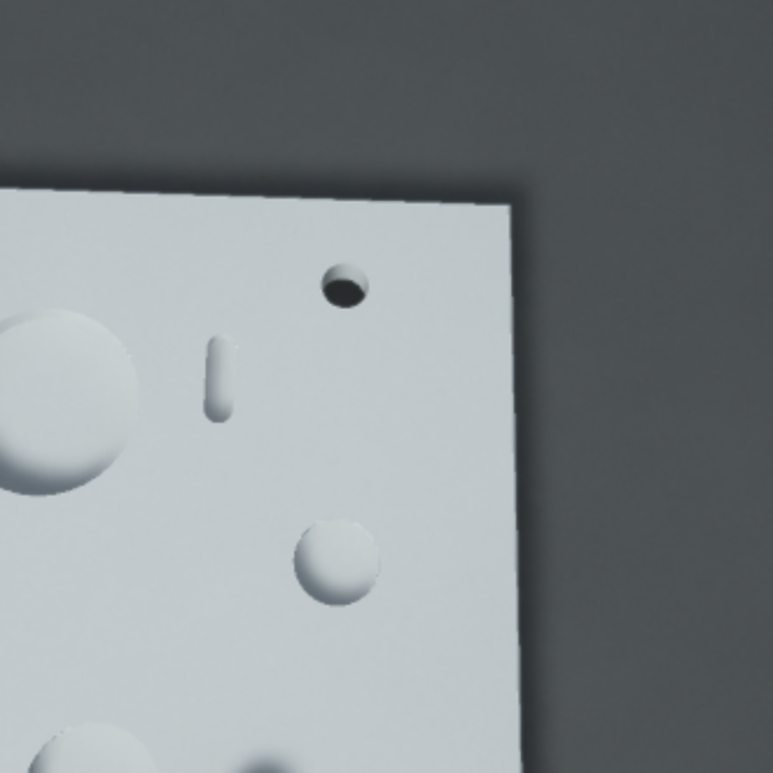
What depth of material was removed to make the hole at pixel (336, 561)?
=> around 0.004 m
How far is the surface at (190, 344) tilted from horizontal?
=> around 0°
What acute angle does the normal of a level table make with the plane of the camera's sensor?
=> around 76°
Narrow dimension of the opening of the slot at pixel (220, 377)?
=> around 0.006 m
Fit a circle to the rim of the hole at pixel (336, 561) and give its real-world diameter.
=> around 0.018 m
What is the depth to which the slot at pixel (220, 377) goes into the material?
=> around 0.004 m
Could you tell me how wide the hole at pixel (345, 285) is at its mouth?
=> around 0.010 m
